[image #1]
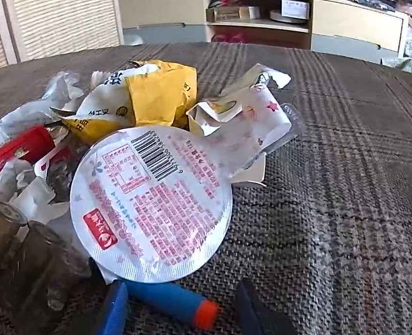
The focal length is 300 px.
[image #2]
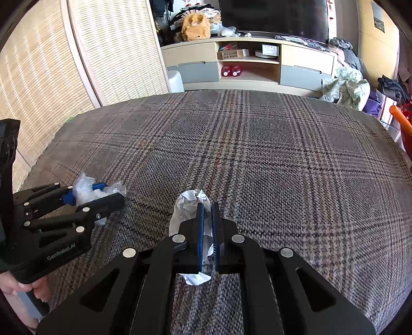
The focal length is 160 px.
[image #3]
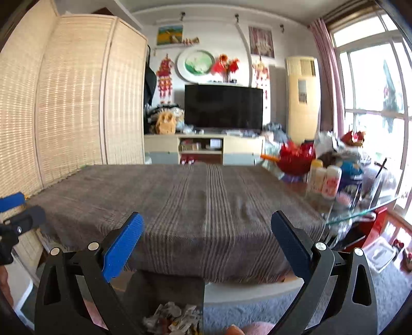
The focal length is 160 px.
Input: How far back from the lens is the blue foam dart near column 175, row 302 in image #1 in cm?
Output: 10.6
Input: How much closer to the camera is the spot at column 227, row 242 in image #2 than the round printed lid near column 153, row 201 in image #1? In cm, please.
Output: 4.3
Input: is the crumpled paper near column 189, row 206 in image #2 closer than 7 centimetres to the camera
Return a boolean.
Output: false
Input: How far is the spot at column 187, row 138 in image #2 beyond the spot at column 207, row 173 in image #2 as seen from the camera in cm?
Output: 4.3
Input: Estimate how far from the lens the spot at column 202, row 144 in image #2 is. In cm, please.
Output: 19.4
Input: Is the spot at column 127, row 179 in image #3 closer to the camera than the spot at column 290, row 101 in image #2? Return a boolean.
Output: false
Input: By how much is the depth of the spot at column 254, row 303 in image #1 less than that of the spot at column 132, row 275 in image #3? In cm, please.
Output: 22.0
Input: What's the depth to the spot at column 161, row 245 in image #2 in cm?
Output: 7.2
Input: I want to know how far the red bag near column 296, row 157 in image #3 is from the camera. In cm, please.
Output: 58.2
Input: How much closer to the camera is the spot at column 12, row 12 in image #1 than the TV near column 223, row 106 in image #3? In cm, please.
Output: 137.6
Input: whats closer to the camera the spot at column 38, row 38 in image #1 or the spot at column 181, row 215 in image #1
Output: spot at column 181, row 215 in image #1
